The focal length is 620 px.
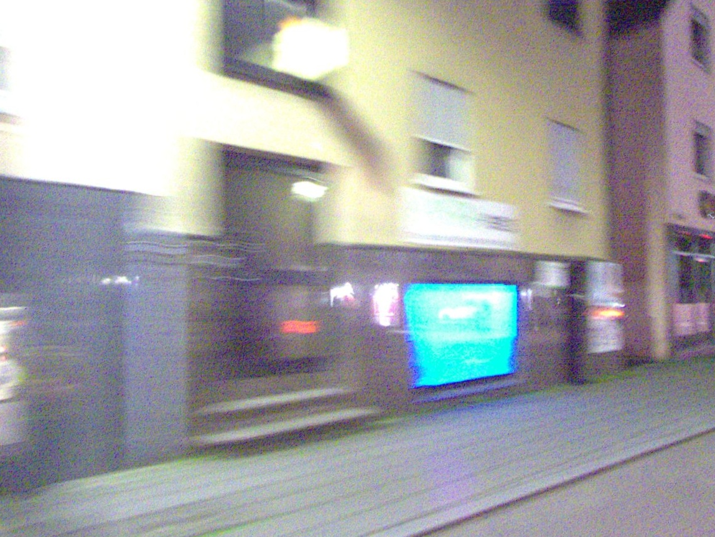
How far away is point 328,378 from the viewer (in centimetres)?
690

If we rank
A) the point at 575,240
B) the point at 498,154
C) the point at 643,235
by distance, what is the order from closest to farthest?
the point at 498,154 → the point at 575,240 → the point at 643,235

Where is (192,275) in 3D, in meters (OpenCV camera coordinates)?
(-1.48, 0.07, 5.54)

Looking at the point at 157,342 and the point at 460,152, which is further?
the point at 460,152

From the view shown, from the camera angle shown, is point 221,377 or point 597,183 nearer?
point 221,377

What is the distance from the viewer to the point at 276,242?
807 cm

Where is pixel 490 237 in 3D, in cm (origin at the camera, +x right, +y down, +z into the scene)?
(192, -44, 892)

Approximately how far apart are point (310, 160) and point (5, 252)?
326 cm

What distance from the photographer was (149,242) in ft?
17.3

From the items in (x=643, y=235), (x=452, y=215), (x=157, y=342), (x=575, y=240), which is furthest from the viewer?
(x=643, y=235)

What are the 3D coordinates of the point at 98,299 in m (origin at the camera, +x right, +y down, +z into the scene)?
(-2.08, 0.24, 4.96)

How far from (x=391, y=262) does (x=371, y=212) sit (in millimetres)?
612

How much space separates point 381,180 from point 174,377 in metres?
3.39

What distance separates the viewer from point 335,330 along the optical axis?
6.95 meters

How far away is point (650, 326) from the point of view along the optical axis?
14006 mm

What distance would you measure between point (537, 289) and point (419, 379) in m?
2.98

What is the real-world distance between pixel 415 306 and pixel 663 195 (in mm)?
8983

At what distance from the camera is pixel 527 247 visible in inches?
376

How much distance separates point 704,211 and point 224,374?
13.4 m

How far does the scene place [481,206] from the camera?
8767 millimetres

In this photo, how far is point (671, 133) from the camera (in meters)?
13.8

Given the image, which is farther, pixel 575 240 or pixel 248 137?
pixel 575 240

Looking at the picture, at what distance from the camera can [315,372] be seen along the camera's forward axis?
6.77 meters
